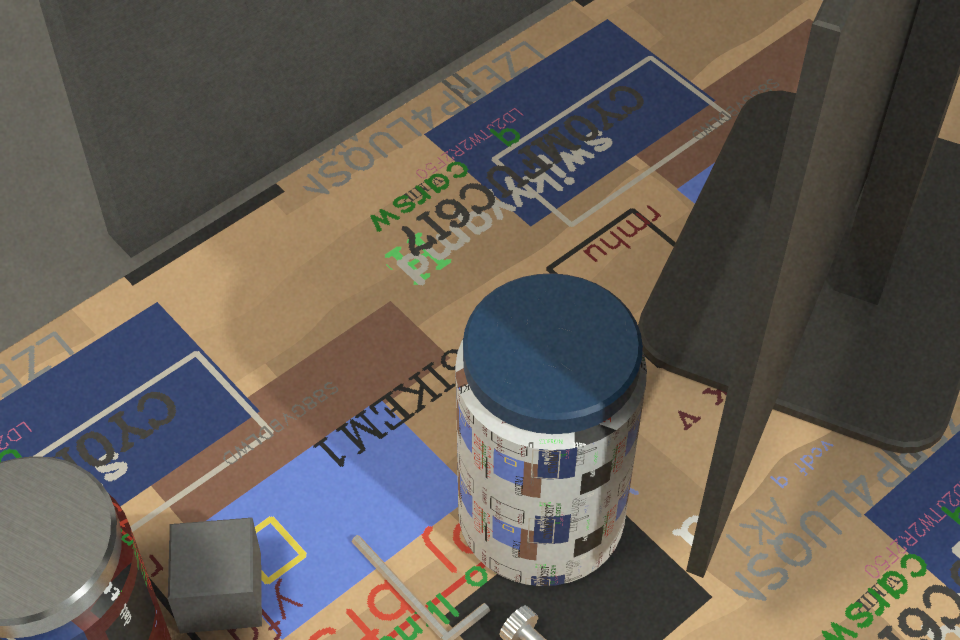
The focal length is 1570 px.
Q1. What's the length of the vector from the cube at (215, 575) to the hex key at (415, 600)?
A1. 9.7cm

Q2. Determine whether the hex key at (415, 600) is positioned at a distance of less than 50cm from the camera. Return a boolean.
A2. false

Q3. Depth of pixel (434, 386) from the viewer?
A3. 83.1cm

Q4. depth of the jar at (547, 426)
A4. 64.7cm

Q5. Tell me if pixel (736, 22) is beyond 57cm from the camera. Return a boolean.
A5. true

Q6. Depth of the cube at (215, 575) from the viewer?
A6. 72.2cm

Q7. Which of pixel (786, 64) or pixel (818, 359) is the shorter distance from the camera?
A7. pixel (818, 359)

